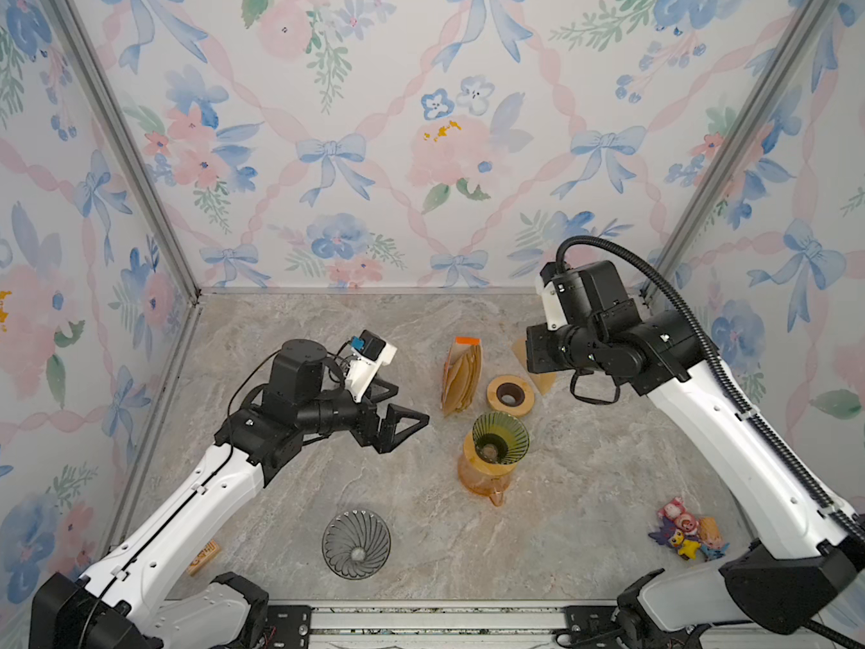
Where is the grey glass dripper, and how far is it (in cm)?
(354, 538), 81.8 cm
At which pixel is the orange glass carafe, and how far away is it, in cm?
(495, 485), 91.9 cm
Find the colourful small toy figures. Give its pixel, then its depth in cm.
(679, 529), 83.8 cm
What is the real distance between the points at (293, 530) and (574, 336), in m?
0.596
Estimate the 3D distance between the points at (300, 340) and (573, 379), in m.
0.362
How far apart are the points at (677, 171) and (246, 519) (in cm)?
113.1
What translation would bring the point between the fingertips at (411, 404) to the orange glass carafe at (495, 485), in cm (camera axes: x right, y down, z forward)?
17.0, 18.2, 19.4
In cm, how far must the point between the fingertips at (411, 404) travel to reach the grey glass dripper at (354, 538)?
27.6
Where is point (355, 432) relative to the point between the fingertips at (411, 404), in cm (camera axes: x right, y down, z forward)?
-8.0, 3.2, -5.8
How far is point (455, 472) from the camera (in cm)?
93.0
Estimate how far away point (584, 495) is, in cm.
90.6
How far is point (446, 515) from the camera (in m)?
0.878
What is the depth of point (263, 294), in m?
1.248
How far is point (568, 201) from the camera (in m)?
1.092
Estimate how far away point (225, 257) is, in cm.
121.1
